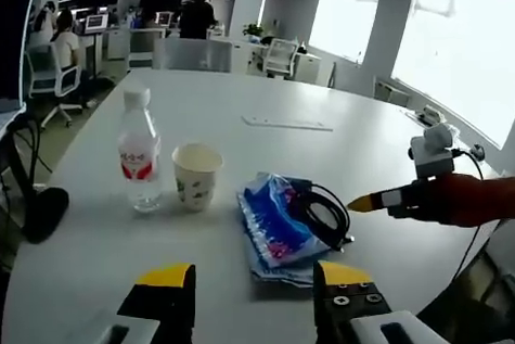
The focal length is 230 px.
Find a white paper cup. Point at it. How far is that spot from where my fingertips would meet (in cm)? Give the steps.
Where the fingertips would meet: pixel (251, 254), depth ≈ 12.4 cm
White paper cup: pixel (198, 162), depth ≈ 32.8 cm
Ahead = object depth - fingertip depth = 32.8 - 12.4 = 20.4 cm
Right of the fingertips ≈ -8.0 cm
Down from the fingertips ≈ -5.6 cm
Straight-line distance = sqrt(ahead^2 + right^2 + down^2) = sqrt(20.4^2 + (-8.0)^2 + (-5.6)^2) = 22.6 cm
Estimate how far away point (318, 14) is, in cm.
385.9
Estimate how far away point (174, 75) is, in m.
0.93
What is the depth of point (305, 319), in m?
0.22
